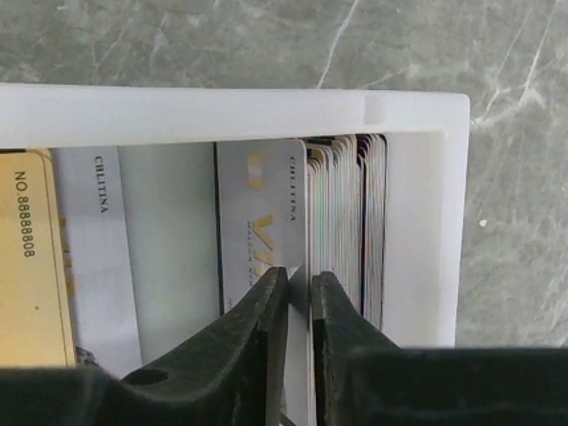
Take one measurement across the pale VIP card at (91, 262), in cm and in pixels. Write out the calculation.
Physical size ≈ 1.9 cm
Opposite edges: (66, 265), (129, 258)
Size in pixels = √((129 - 66)² + (265 - 258)²) = 63 px
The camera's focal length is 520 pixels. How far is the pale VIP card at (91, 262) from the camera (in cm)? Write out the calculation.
Distance = focal length × physical size / size in pixels = 520 × 1.9 / 63 = 15.7 cm
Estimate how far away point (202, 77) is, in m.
0.18
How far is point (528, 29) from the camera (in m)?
0.28
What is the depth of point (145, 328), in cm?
18.5
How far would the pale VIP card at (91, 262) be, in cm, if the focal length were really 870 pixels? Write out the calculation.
Distance = focal length × physical size / size in pixels = 870 × 1.9 / 63 = 26.2 cm
